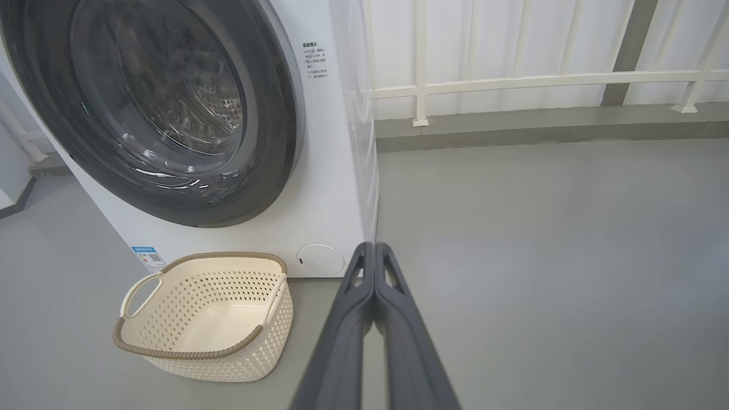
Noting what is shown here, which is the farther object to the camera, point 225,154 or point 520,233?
point 520,233

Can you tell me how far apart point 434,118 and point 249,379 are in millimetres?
1230

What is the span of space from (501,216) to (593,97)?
3.106 feet

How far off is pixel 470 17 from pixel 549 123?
1.774 ft

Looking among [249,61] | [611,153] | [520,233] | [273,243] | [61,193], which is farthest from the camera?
[61,193]

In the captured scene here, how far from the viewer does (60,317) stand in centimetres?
64.4

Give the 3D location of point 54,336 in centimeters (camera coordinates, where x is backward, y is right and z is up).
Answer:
(-60.0, -70.8, -30.5)

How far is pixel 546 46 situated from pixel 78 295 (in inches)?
68.10

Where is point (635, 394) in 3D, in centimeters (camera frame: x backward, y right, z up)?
(-39.1, 40.6, -28.4)

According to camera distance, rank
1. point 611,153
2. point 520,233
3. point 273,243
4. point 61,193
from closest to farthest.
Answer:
point 273,243 < point 520,233 < point 611,153 < point 61,193

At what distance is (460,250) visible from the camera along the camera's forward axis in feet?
2.261

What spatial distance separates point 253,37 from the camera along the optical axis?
1.092 ft

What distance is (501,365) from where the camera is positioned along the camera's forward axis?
45.6 centimetres

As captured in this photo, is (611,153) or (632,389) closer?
(632,389)

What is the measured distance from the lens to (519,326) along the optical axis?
509 millimetres

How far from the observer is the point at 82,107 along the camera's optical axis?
449mm

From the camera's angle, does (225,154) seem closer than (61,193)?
Yes

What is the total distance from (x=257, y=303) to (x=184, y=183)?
0.298 m

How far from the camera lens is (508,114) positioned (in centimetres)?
127.6

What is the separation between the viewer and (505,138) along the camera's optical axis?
119.1 centimetres

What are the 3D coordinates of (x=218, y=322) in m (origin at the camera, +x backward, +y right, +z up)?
(-0.598, -0.312, -0.256)

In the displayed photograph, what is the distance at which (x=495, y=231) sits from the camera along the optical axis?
728mm

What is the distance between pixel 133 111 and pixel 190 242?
27.9 cm
